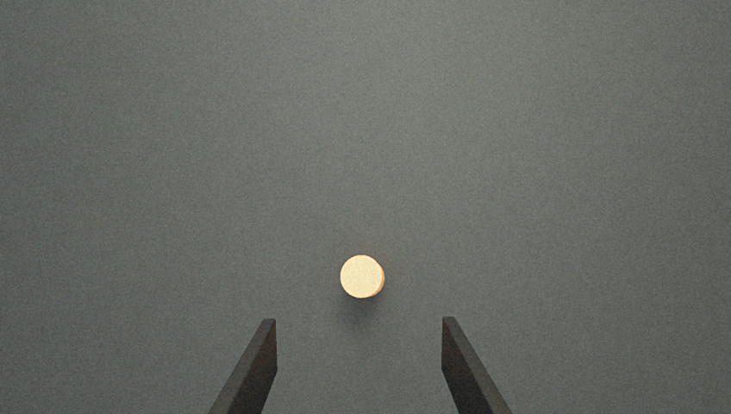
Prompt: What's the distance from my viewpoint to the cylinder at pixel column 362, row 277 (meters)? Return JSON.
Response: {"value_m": 0.232}

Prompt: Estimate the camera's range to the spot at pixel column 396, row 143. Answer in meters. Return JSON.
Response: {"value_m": 0.281}

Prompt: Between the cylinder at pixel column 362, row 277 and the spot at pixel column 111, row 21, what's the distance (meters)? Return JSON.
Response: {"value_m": 0.312}

